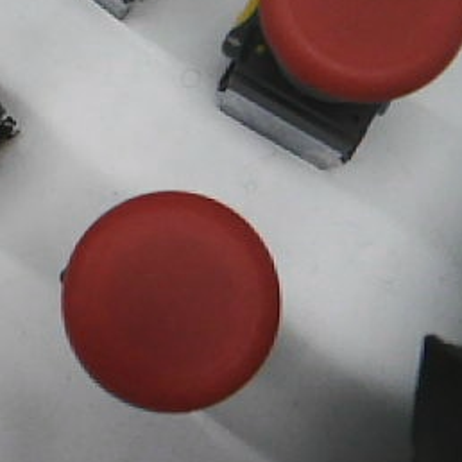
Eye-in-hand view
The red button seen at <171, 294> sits one hundred fifty-three millimetres from the camera.
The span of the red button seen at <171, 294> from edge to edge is thirty-eight millimetres.
